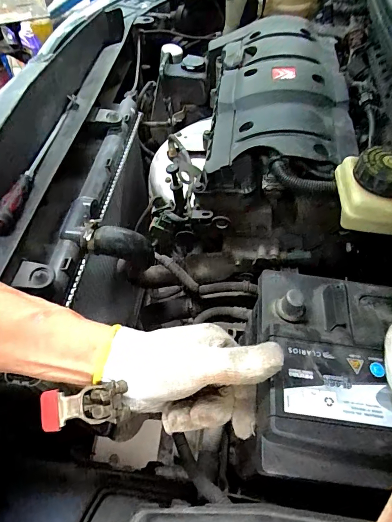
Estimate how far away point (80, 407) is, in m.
0.268
